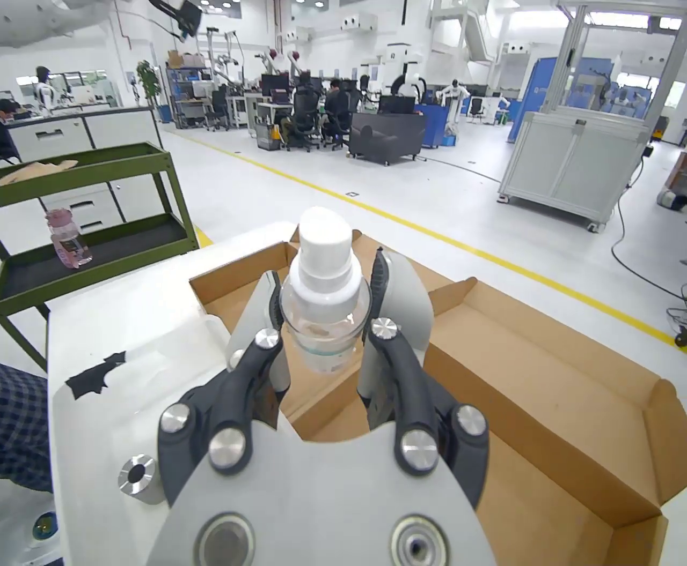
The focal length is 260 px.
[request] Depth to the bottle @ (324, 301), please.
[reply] Roughly 9.1 centimeters from the viewpoint.
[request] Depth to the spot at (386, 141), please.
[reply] Roughly 318.8 centimeters from the viewpoint.
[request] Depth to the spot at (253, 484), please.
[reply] Roughly 5.1 centimeters from the viewpoint.
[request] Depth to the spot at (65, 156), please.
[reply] Roughly 89.4 centimeters from the viewpoint.
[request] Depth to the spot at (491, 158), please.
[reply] Roughly 367.7 centimeters from the viewpoint.
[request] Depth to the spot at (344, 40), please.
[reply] Roughly 520.2 centimeters from the viewpoint.
